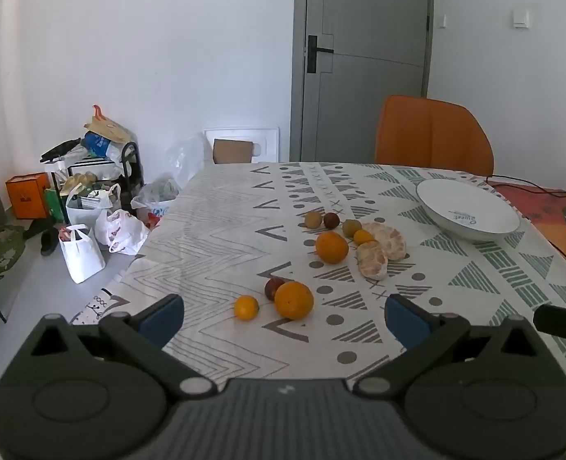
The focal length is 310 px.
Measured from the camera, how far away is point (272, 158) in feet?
6.291

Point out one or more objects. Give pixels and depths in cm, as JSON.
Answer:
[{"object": "patterned tabletop", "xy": [215, 237], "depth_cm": 43.2}, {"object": "dark red fruit", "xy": [273, 288], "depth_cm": 32.8}]

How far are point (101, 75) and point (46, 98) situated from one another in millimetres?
534

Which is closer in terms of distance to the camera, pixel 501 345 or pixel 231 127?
pixel 501 345

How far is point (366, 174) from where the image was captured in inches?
26.14

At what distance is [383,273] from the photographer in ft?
1.182

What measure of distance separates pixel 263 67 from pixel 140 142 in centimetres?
94.4

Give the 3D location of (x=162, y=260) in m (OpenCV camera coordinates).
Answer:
(-0.160, 0.041, 0.384)

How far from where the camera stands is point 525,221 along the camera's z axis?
1.549ft

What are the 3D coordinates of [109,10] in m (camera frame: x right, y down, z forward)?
(-1.124, -1.400, 1.343)

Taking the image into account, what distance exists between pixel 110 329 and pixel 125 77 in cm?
206.0

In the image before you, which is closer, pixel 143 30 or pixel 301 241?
pixel 301 241

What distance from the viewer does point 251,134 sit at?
6.025 feet

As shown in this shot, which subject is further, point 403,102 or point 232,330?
point 403,102

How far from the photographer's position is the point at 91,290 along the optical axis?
134.4cm

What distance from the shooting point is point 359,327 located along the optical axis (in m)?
0.299

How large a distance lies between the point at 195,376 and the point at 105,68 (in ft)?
7.096

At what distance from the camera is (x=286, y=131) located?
1.867m
